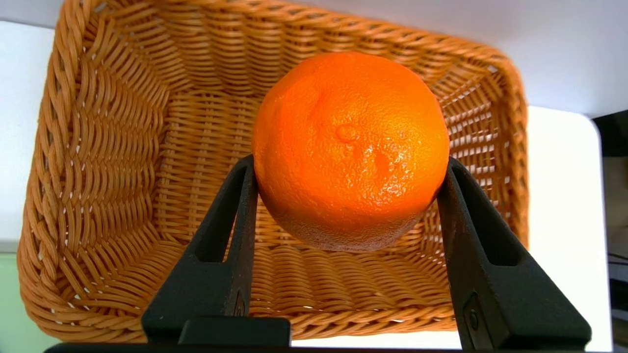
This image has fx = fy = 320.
Prompt: Width across the orange, please. Tell me briefly.
Response: 65 millimeters, roughly.

Prompt: Guess how far the orange is from the lens. Tell me briefly.
Response: About 95 millimeters.

